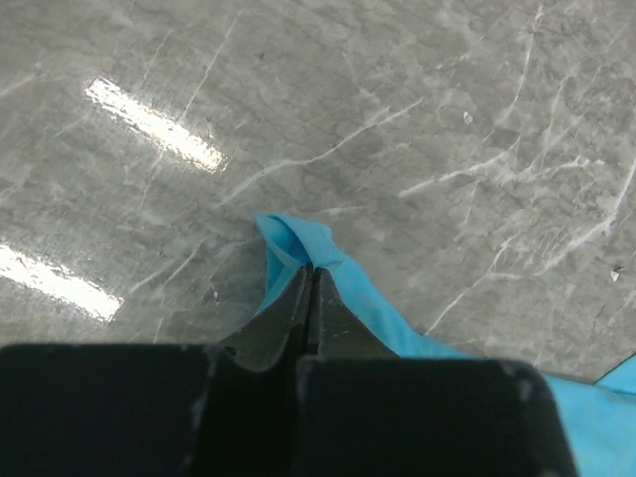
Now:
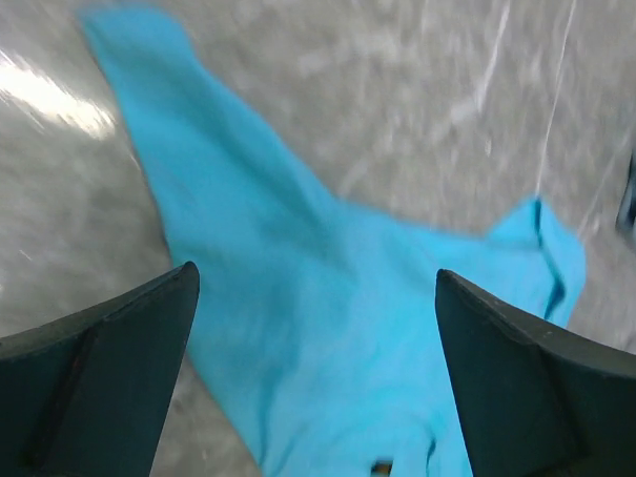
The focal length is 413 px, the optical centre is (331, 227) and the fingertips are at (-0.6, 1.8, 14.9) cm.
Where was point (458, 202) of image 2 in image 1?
[570, 340]
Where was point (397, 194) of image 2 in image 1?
[497, 331]
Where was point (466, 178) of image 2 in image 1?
[582, 312]
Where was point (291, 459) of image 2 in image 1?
out of view
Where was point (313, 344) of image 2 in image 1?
out of view
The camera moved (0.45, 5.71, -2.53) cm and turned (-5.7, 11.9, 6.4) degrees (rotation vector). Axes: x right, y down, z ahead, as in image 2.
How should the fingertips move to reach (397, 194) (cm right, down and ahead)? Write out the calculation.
In image 1: (497, 331)
Lens distortion: small
With the camera's turn undone = (497, 331) rotated by (5.7, -11.9, -6.4) degrees = (409, 270)
Disparity in y = 270 − 194 = 76 px
Pixels from centre = 270 − 227 = 43 px
Depth = (focal length × move down − pixels from centre × move ahead) ÷ disparity = (413 × 5.71 − 43 × (-2.53)) ÷ 76 = (2358.23 − (-108.79)) ÷ 76 = 2467.02 ÷ 76 = 32.5 cm
Right of the camera = (x − centre x) × depth ÷ focal length = (397 − 331) × 32.5 ÷ 413 = 5.2 cm
Down from the camera = (y − centre y) × depth ÷ focal length = (194 − 227) × 32.5 ÷ 413 = -2.6 cm
Offset = (right, down, depth) − fingertips = (5.2, -2.6, 32.5) − (-0.6, 1.8, 14.9) = (5.8, -4.4, 17.6) cm
Would the fingertips close on that exact spot? no
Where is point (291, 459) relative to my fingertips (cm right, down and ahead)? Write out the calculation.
In image 1: out of view, so can't triangulate
Depth ≈ 29.2 cm
Right of the camera ≈ -2.9 cm
Down from the camera ≈ 16.6 cm
Offset = (right, down, depth) − fingertips = (-2.9, 16.6, 29.2) − (-0.6, 1.8, 14.9) = (-2.3, 14.8, 14.3) cm
Would the fingertips close on that exact spot? no
